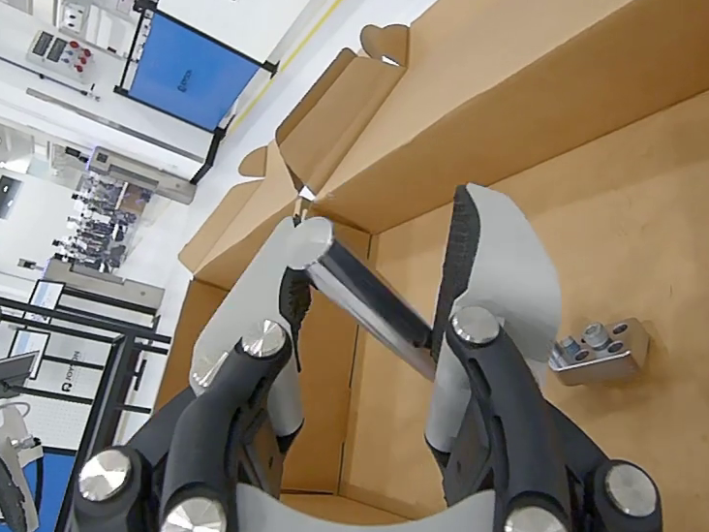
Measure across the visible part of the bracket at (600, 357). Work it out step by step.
True span ≈ 2.5 cm
Edges: (596, 322), (604, 382)
Span in pixels = √((604 - 596)² + (382 - 322)²) = 61 px
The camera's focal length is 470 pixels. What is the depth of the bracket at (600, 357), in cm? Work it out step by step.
Distance from the camera = focal length · true span / span in pixels = 470 · 2.5 / 61 = 19.3 cm
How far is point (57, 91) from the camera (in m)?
3.716
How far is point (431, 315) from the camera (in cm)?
31.9
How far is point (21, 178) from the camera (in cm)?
503.8
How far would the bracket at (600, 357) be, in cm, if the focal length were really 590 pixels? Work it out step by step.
Distance from the camera = focal length · true span / span in pixels = 590 · 2.5 / 61 = 24.2 cm
